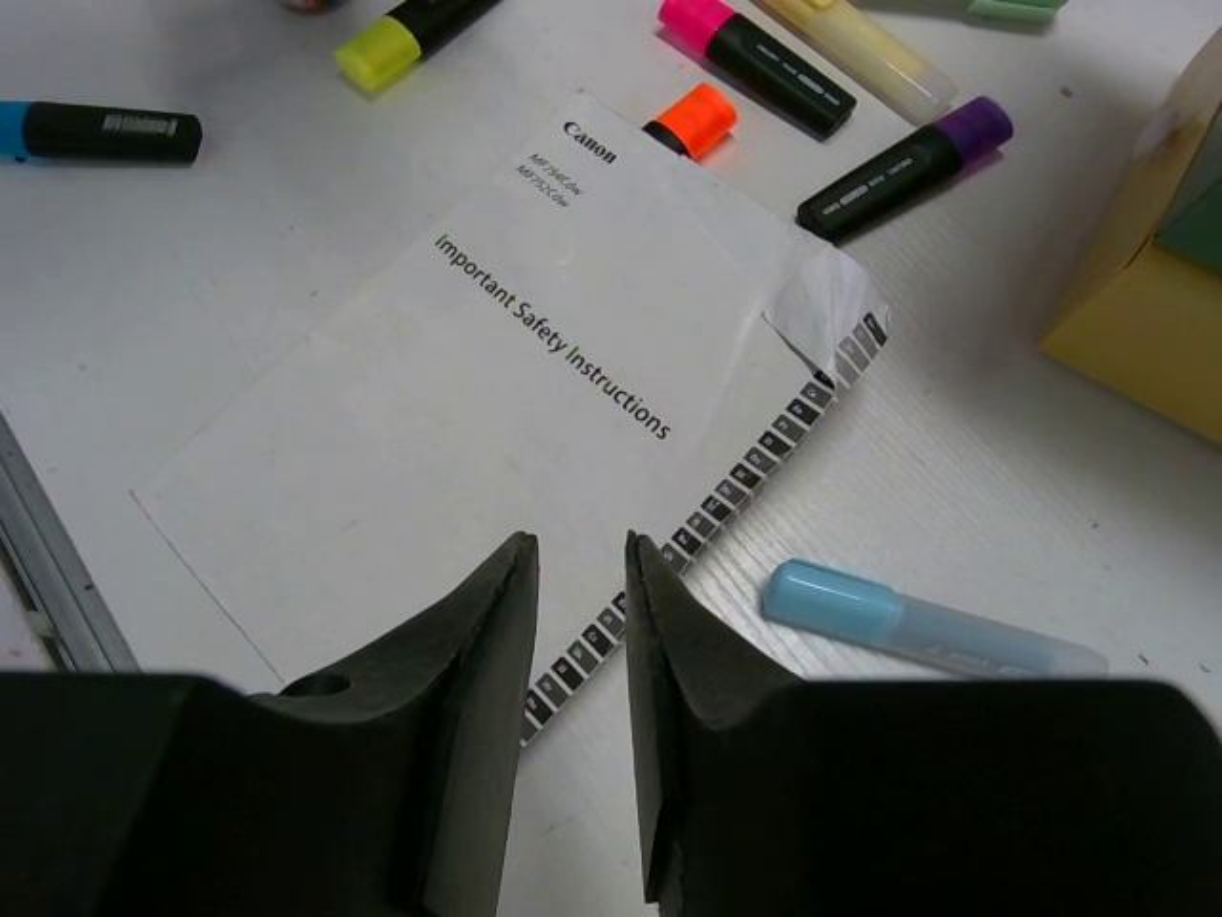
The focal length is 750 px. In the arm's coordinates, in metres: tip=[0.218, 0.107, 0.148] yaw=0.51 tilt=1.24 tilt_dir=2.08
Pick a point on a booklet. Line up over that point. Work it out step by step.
Booklet: pixel (459, 402)
Spot straight below the gripper: (592, 635)
Offset right in the image ~ -0.055 m
Offset up in the image ~ 0.090 m
Image right, in the arm's axes = (cos(yaw), sin(yaw)) = (cos(0.51), sin(0.51)) = (0.873, 0.488)
Image up, in the arm's axes = (-sin(yaw), cos(yaw)) = (-0.488, 0.873)
Move = offset right * image right + offset up * image up = -0.055 * (0.873, 0.488) + 0.090 * (-0.488, 0.873) = (-0.092, 0.052) m
New position = tip + move = (0.218, 0.107) + (-0.092, 0.052) = (0.126, 0.159) m
Length of the move = sqrt((-0.092)**2 + 0.052**2) = 0.106 m
Lined up before the move (within 0.02 m)? 0.106 >= 0.02, so no
